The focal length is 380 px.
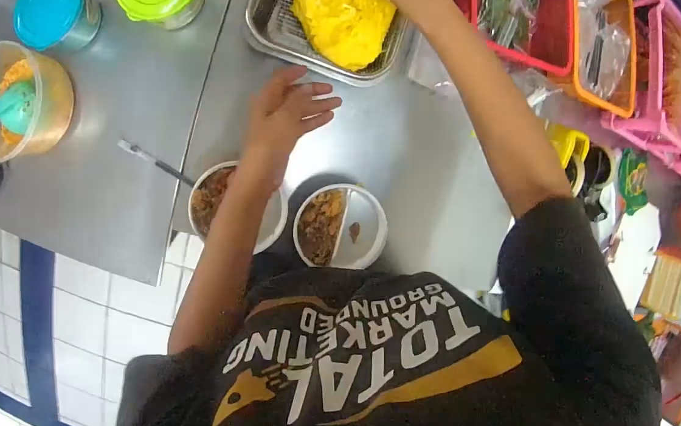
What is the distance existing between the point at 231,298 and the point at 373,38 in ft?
1.23

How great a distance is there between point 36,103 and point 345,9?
42.1 cm

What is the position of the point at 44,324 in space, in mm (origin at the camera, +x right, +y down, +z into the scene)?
(-1340, 584, 1290)

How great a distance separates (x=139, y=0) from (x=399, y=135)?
1.416 ft

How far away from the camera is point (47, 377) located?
52.07 inches

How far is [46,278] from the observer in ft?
4.08

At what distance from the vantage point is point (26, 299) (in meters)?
1.24

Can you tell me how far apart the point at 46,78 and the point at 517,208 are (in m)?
0.62

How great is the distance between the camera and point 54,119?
40.5cm

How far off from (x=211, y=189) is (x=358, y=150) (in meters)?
0.24

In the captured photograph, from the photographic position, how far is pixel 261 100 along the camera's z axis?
1.238 feet

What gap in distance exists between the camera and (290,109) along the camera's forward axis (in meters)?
0.35

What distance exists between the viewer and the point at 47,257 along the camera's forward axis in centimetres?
122.9

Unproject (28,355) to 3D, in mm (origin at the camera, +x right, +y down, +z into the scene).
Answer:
(-1535, 815, 1321)

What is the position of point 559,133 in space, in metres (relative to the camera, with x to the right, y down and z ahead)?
(0.386, -0.123, 0.562)

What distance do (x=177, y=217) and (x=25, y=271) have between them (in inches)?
53.14

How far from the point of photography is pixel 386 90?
1.894 feet

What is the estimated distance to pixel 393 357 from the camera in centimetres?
29.7
